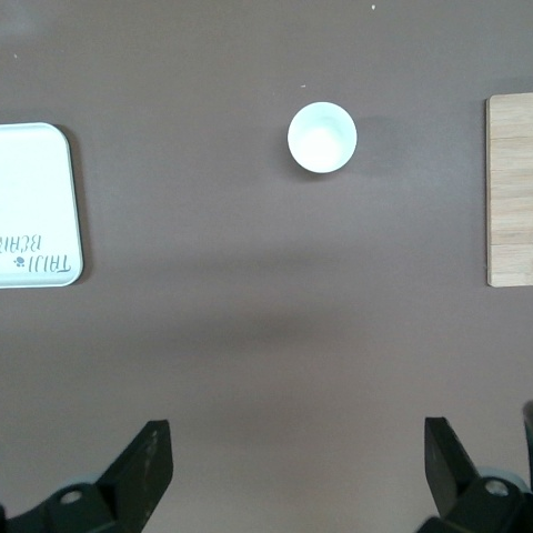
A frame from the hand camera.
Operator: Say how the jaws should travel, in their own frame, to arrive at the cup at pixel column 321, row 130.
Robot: right: 9mm, then up: 185mm, then forward: 386mm
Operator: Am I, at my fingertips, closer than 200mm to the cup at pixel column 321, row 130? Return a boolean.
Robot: false
